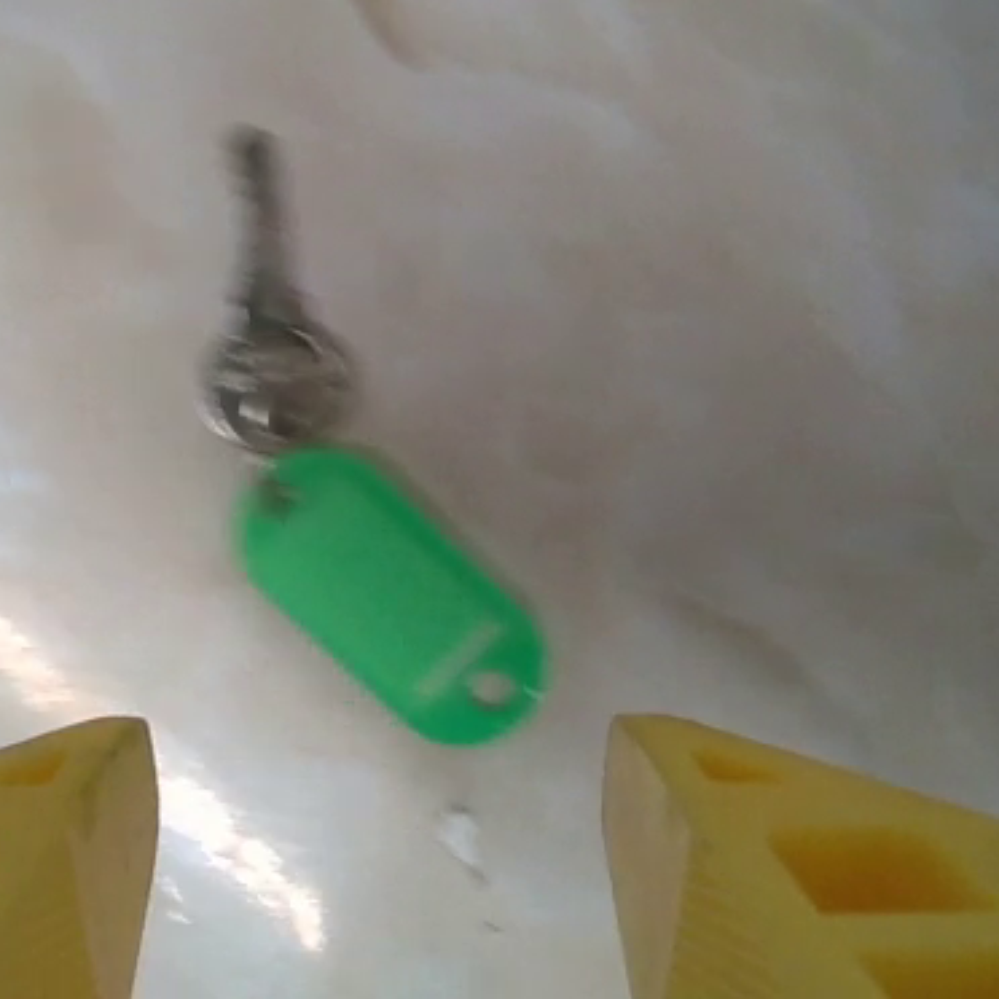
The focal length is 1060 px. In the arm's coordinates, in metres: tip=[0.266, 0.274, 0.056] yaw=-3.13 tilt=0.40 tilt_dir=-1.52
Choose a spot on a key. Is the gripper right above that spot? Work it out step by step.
Key: at (371, 578)
Going straight down, the gripper lands at: (385, 618)
Error right in the image ≈ -0.001 m
Error up in the image ≈ 0.005 m
Image right, in the arm's axes = (cos(yaw), sin(yaw)) = (cos(-3.13), sin(-3.13)) = (-1.000, -0.012)
Image up, in the arm's axes = (-sin(yaw), cos(yaw)) = (0.012, -1.000)
Move = error right × image right + error up × image up = -0.001 × (-1.000, -0.012) + 0.005 × (0.012, -1.000) = (0.001, -0.005) m
Goal = tip + move = (0.266, 0.274) + (0.001, -0.005) = (0.267, 0.269) m
Length of the move = √(0.001² + (-0.005)²) = 0.005 m
Lined up (within 0.02 m)? 0.005 < 0.02, so yes
